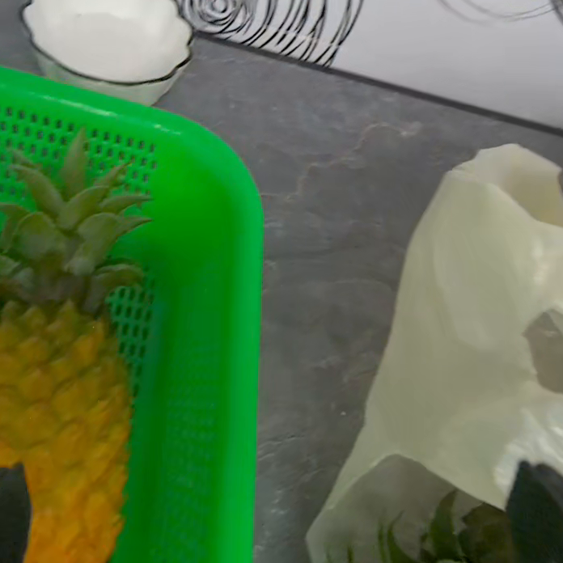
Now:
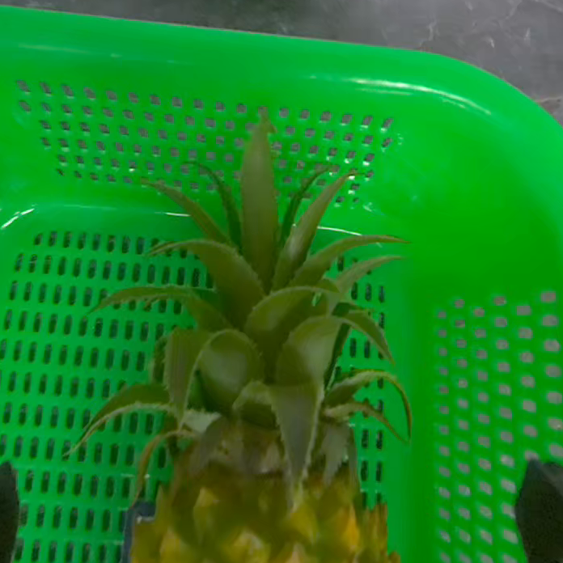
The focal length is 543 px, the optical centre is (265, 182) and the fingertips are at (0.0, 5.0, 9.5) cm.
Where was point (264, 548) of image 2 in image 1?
[42, 308]
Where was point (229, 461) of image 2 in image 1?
[28, 281]
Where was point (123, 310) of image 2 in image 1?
out of view
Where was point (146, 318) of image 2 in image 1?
out of view
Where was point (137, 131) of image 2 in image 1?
[5, 142]
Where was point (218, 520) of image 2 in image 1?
[18, 310]
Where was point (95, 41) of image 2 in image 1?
out of view
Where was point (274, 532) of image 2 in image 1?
[50, 304]
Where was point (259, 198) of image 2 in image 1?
[73, 173]
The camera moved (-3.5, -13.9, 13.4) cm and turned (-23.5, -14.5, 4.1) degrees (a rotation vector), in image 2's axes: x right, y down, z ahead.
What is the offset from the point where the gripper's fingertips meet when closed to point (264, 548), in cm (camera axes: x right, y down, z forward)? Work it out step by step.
In image 1: (42, 308)
Lens distortion: small
Corrected for the turn = (42, 308) rotated by (23.5, 14.5, -4.1) degrees = (195, 90)
Shift in y = 90 − 548 = -458 px
Pixels from centre = 90 − 182 = -92 px
Depth = (focal length × move down − pixels from centre × move ahead) / shift = (543 × (-13.9) − (-92) × 13.4) / (-458) = (-7547.7 − (-1232.8)) / (-458) = -6314.9 / (-458) = 13.8 cm
Right of the camera ≈ 0.0 cm
Down from the camera ≈ 8.7 cm
From the fingertips = (right, down, depth) − fingertips = (0.0, 8.7, 13.8) − (0.0, 5.0, 9.5) = (0.0, 3.7, 4.3) cm
Between the fingers? no
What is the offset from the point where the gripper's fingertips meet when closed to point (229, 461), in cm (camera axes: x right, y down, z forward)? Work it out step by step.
In image 1: (28, 281)
Lens distortion: small
Corrected for the turn = (28, 281) rotated by (23.5, 14.5, -4.1) degrees = (178, 66)
Shift in y = 66 − 461 = -395 px
Pixels from centre = 66 − 182 = -116 px
Depth = (focal length × move down − pixels from centre × move ahead) / shift = (543 × (-13.9) − (-116) × 13.4) / (-395) = (-7547.7 − (-1554.4)) / (-395) = -5993.3 / (-395) = 15.2 cm
Right of the camera ≈ -1.0 cm
Down from the camera ≈ 7.3 cm
From the fingertips = (right, down, depth) − fingertips = (-1.0, 7.3, 15.2) − (0.0, 5.0, 9.5) = (-1.0, 2.3, 5.7) cm
Between the fingers? no
